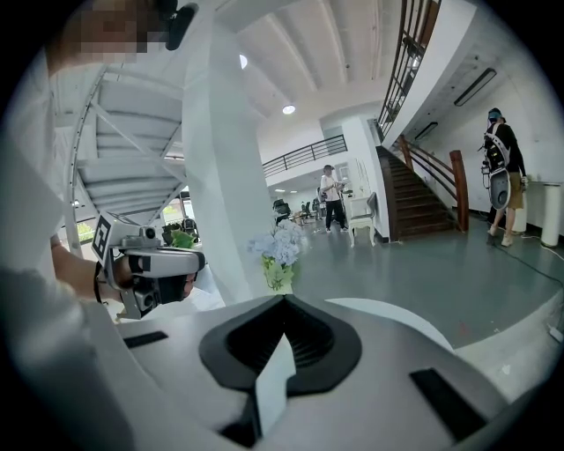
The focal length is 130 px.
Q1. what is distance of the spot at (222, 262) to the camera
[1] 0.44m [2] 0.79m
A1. 1

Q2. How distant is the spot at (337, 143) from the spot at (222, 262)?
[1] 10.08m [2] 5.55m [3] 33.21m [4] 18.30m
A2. 2

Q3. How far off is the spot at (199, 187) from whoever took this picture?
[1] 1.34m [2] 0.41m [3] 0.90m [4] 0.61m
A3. 2

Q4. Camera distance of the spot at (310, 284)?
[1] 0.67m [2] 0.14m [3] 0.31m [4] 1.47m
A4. 4

